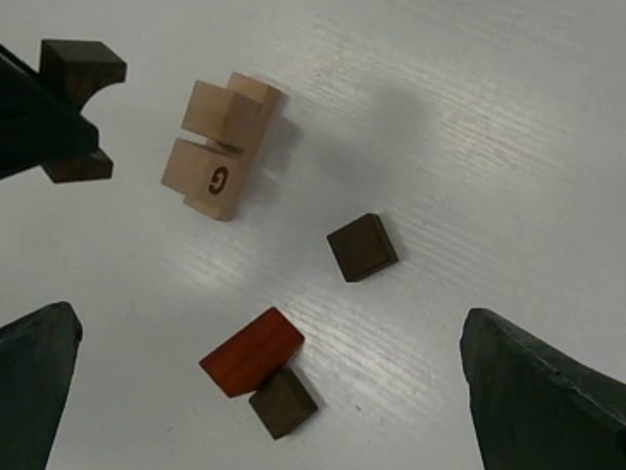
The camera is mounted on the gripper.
Relative to the camera, is the point at <203, 327> farther off than the point at <559, 441>?
=> Yes
Not the pixel distance, the real one: how far is the point at <559, 441> from the point at <243, 76>? Answer in mm. Answer in a sentence.
=> The actual distance between the point at <559, 441> and the point at <243, 76> is close to 356 millimetres.
Does the point at <243, 76> appear deeper in the image than the point at <571, 415>?
=> Yes
Tell me the distance from the viewpoint to the point at <392, 445>. Answer in mm. Answer in a sentence.
=> The range from the camera to the point at <392, 445> is 378 millimetres.
Tell me the distance from the viewpoint to the point at <396, 298>. Answer in mm. Answer in a sentence.
=> In camera coordinates, the point at <396, 298> has a depth of 381 millimetres.
Depth to the point at <367, 350>, please. Answer in mm. Answer in a sentence.
=> The range from the camera to the point at <367, 350> is 387 millimetres.
